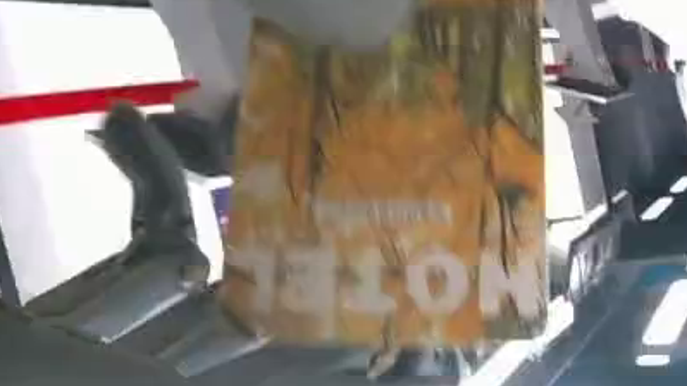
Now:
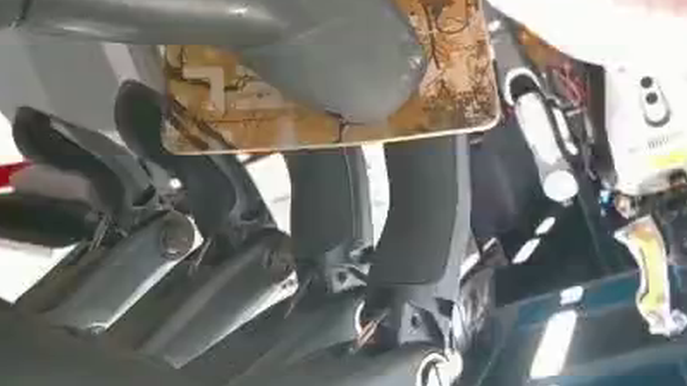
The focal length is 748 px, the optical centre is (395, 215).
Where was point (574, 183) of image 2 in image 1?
out of view
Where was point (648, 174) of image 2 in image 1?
out of view
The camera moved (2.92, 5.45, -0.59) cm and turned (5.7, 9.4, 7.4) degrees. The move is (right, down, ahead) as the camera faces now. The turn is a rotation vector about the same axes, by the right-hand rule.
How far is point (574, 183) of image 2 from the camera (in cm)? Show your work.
Match in image 1: out of view, so can't triangulate
Depth by eye: about 215.6 cm
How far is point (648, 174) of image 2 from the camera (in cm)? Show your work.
Match in image 1: out of view, so can't triangulate
Depth by eye: about 208.2 cm
